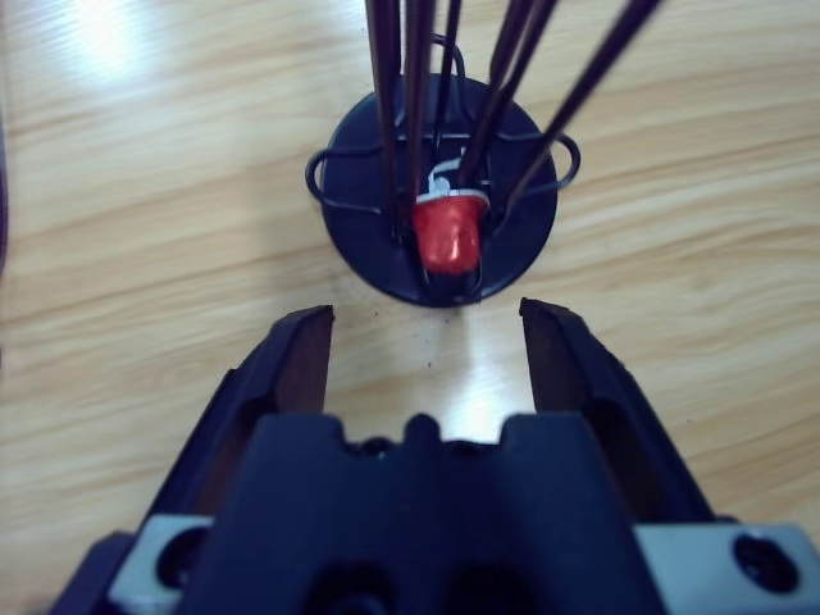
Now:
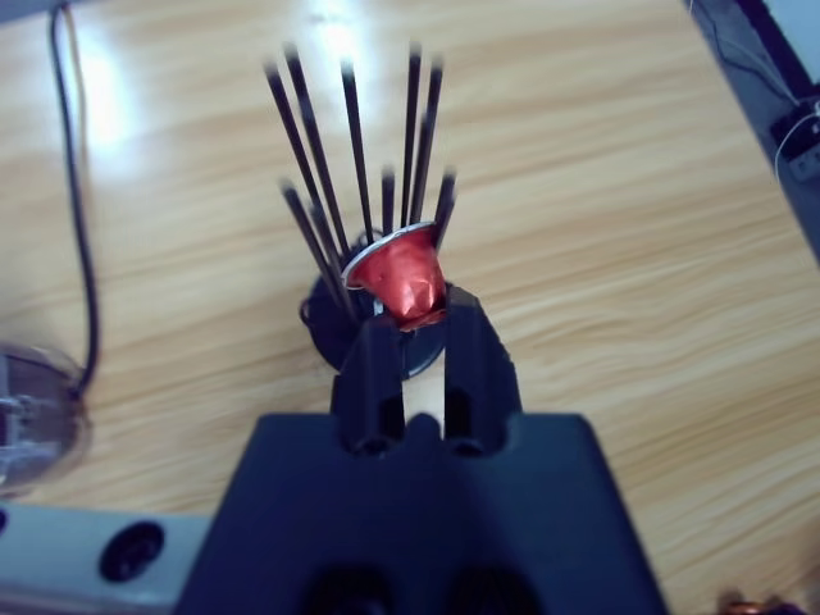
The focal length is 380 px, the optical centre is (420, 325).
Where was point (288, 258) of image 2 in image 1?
[292, 101]
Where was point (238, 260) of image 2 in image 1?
[213, 102]
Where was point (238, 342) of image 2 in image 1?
[213, 233]
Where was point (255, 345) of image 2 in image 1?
[239, 238]
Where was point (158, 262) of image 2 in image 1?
[91, 103]
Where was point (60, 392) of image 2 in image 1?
out of view
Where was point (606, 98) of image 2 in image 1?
out of view
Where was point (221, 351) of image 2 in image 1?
[185, 245]
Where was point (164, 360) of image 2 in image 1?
[100, 256]
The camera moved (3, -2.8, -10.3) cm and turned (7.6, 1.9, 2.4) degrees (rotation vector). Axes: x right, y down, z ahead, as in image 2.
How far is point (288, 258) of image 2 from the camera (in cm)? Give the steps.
Match in image 1: (292, 101)
Lens distortion: small
Corrected for the turn = (292, 101) rotated by (-7.6, -1.9, -2.4) degrees = (279, 168)
Parallax in y = 168 − 258 = -90 px
Pixels from centre = 168 − 325 = -157 px
Depth = (focal length × move down − pixels from centre × move ahead) ÷ parallax = (380 × (-2.8) − (-157) × (-10.3)) ÷ (-90) = (-1064 − 1617.1) ÷ (-90) = -2681.1 ÷ (-90) = 29.8 cm
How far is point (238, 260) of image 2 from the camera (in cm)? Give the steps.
Match in image 1: (213, 102)
Lens distortion: small
Corrected for the turn = (213, 102) rotated by (-7.6, -1.9, -2.4) degrees = (203, 170)
Parallax in y = 170 − 260 = -90 px
Pixels from centre = 170 − 325 = -155 px
Depth = (focal length × move down − pixels from centre × move ahead) ÷ parallax = (380 × (-2.8) − (-155) × (-10.3)) ÷ (-90) = (-1064 − 1596.5) ÷ (-90) = -2660.5 ÷ (-90) = 29.6 cm
